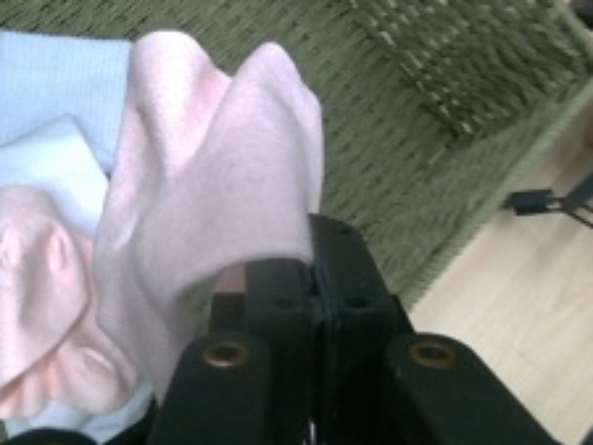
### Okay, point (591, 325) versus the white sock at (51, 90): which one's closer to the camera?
white sock at (51, 90)

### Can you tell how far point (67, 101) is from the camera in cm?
28

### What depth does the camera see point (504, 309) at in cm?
37

